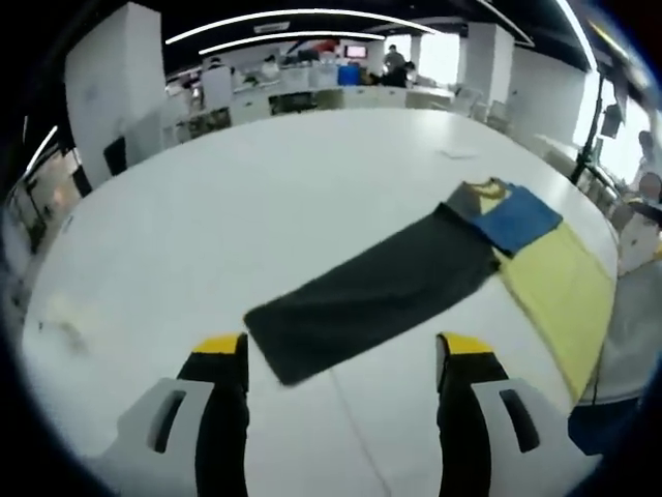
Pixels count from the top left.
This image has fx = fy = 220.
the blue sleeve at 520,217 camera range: 32 cm
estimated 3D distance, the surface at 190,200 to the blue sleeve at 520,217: 66 cm
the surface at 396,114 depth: 84 cm
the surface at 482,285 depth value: 23 cm
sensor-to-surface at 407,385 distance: 16 cm
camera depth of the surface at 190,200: 37 cm
